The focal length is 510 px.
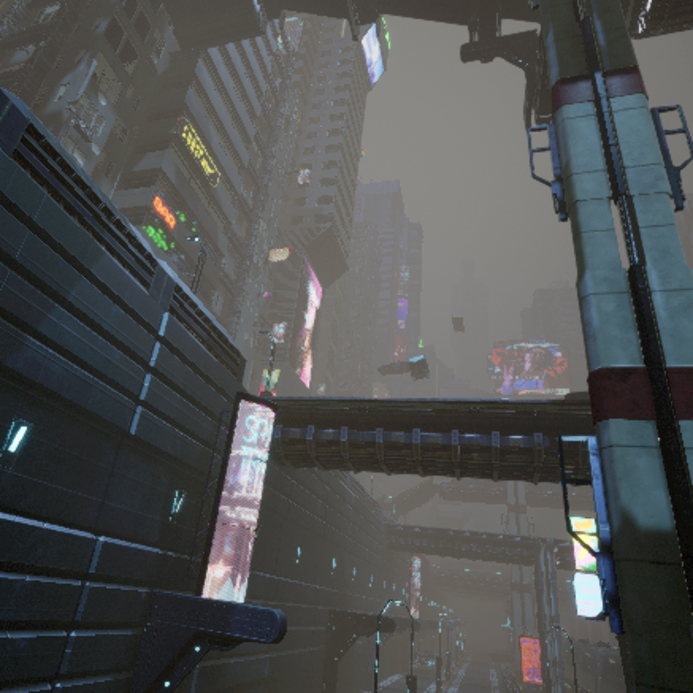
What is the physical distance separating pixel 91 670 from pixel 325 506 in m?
18.1

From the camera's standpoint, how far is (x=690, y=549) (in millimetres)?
9064

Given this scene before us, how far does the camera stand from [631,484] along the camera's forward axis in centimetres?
980

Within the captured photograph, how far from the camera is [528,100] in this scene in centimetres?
2366

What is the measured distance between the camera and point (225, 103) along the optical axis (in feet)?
127

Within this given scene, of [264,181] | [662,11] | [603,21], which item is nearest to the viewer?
[603,21]

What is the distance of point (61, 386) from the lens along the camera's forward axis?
10.1 metres

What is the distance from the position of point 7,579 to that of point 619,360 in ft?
41.1

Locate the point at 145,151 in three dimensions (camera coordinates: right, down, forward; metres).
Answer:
(-13.16, -12.68, 31.65)

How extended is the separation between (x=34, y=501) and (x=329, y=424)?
11432 mm

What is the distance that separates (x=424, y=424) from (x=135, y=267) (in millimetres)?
11246

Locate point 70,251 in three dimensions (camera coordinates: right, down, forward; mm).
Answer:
(-5964, -2052, 10395)

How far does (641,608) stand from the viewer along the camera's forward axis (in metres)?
8.94

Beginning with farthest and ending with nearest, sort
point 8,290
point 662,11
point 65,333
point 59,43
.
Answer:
point 59,43 > point 662,11 > point 65,333 > point 8,290

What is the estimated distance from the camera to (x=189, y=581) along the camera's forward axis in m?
14.7

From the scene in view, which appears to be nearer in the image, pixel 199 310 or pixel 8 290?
pixel 8 290

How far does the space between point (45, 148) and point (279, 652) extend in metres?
20.9

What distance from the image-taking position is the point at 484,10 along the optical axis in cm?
2471

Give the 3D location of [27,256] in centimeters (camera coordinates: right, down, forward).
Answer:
(-622, -176, 933)

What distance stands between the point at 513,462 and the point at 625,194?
9.43 metres

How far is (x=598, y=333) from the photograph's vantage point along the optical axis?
11225 millimetres

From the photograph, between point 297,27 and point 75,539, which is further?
point 297,27

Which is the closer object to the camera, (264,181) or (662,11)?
(662,11)
